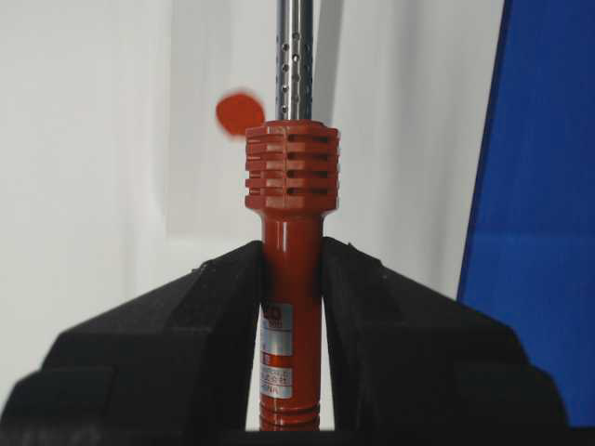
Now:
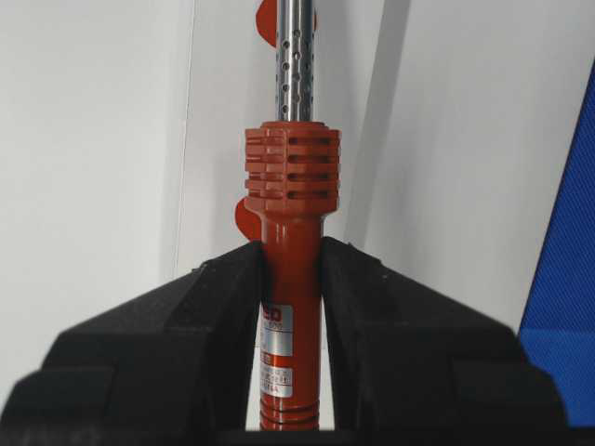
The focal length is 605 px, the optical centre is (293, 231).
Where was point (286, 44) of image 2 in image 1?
moved
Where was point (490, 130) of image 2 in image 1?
[424, 49]
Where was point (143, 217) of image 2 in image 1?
[136, 132]
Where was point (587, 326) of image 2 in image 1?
[524, 226]
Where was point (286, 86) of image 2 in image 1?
moved
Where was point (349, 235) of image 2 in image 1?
hidden
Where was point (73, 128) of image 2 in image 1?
[75, 54]
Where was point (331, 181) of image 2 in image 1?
on the gripper
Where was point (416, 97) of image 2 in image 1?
[360, 21]
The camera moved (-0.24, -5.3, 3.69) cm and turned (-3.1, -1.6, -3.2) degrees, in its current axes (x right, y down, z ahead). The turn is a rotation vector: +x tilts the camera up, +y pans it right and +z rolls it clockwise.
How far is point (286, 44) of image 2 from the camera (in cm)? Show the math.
In image 1: it moved, so can't triangulate
Estimated depth: about 15.1 cm
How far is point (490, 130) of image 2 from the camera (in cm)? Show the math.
In image 1: (424, 49)
Lens distortion: small
Corrected for the turn = (424, 49) rotated by (3.1, 1.6, 3.2) degrees = (455, 20)
Shift in y = 20 - 130 = -110 px
Pixels from centre = 20 - 231 = -211 px
Depth = (focal length * move down - pixels from centre * move ahead) / shift = (605 * (-5.3) - (-211) * 3.69) / (-110) = (-3206.5 - (-778.59)) / (-110) = -2427.91 / (-110) = 22.1 cm
